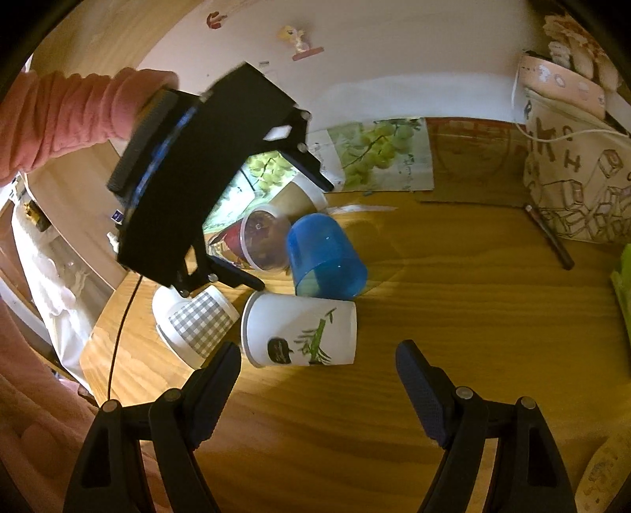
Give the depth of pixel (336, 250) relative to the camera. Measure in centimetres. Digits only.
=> 22.5
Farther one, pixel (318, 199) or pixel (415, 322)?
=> pixel (318, 199)
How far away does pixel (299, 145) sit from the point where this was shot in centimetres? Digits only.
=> 16.9
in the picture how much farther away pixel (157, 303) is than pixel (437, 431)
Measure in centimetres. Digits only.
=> 22.6
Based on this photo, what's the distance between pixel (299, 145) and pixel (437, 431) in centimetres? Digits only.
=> 19.6
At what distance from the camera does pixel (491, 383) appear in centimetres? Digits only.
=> 14.9
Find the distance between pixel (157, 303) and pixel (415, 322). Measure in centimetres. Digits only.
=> 33.0
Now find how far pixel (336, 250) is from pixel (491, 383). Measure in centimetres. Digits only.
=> 18.5
